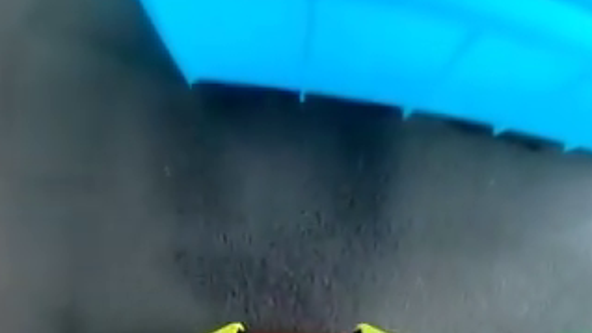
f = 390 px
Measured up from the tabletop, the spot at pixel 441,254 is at 0.0 centimetres.
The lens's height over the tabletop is 12.0 centimetres.
